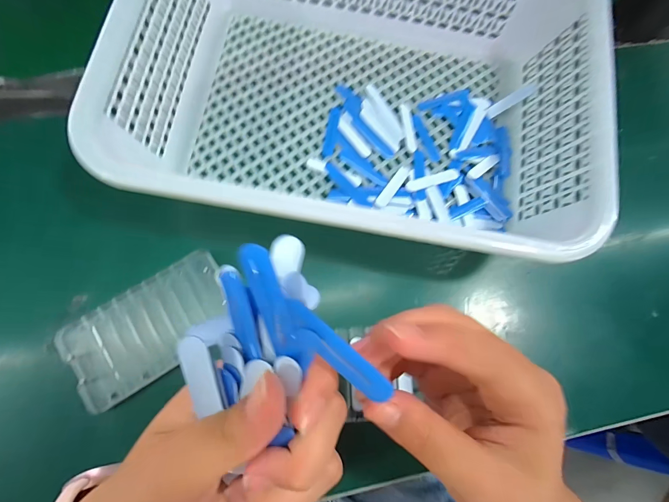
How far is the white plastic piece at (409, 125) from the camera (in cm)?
31.2
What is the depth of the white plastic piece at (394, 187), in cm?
29.2
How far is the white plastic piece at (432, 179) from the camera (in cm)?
29.7
